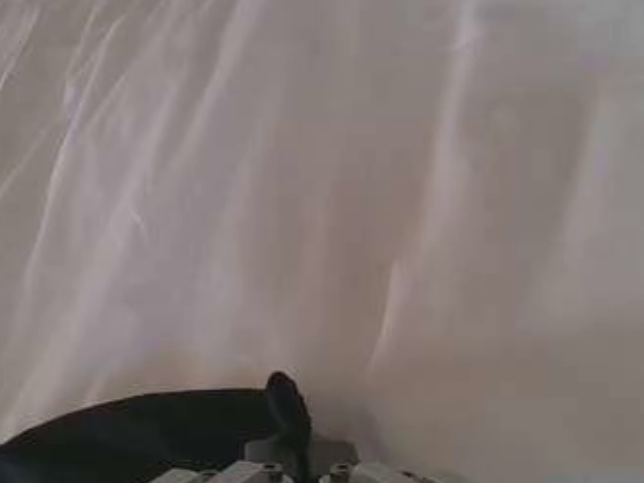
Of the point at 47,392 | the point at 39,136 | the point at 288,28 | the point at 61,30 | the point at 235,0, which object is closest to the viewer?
the point at 47,392

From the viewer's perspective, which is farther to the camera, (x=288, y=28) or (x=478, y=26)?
(x=288, y=28)

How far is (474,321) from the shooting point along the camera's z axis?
0.21m

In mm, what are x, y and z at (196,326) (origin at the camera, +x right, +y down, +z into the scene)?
(-45, 31, 273)

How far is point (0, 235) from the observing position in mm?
449

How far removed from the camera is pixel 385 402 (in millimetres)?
204

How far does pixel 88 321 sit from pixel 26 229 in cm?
14.4

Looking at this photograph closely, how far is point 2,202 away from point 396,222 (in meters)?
0.33

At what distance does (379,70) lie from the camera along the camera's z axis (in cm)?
32.1

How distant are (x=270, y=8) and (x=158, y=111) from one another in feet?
0.27

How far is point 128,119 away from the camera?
0.43 meters

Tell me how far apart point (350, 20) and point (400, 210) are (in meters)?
0.14

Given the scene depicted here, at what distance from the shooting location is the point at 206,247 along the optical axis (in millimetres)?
303

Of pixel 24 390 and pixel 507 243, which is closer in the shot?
pixel 507 243

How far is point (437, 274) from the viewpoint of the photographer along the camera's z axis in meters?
0.23

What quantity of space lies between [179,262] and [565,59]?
160mm

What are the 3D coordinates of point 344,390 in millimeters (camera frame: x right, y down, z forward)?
(6, 42, 215)

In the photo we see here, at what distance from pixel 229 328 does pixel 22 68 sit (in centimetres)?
55.7

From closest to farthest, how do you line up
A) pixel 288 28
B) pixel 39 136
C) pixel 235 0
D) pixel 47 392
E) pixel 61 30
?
pixel 47 392 < pixel 288 28 < pixel 235 0 < pixel 39 136 < pixel 61 30

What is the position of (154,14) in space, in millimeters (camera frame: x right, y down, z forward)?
(-123, -165, 556)

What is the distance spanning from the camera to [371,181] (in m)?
0.28

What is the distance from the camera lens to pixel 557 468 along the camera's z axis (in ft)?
0.54
